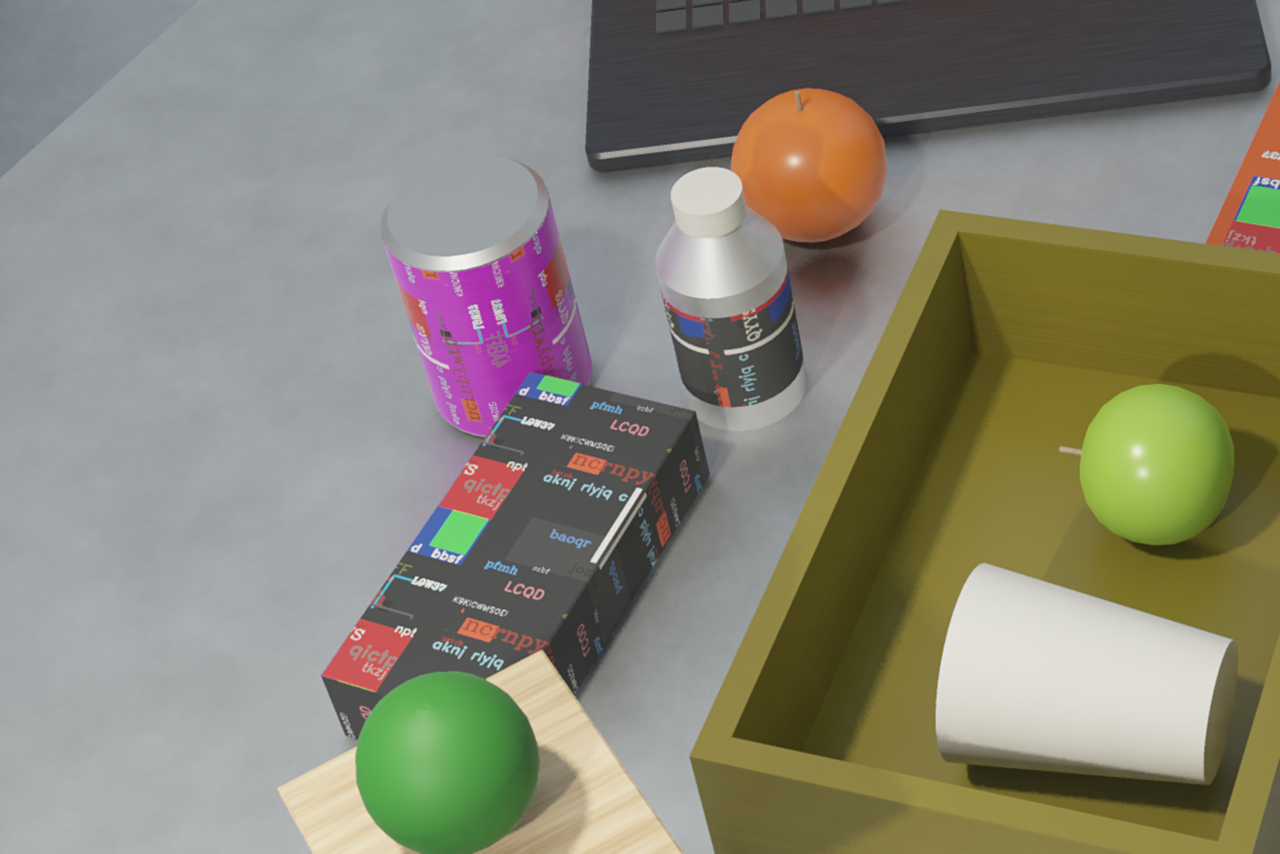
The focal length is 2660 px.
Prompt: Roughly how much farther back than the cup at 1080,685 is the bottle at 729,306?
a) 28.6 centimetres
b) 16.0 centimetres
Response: b)

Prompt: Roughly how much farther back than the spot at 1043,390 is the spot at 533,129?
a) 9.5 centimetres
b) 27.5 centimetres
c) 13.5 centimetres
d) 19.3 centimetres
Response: d)

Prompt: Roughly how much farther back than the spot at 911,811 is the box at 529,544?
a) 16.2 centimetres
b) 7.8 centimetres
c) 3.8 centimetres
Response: a)

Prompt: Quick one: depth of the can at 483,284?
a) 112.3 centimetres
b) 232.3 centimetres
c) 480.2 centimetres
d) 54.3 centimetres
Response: a)

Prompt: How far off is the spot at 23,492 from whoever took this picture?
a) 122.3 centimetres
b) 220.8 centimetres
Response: a)

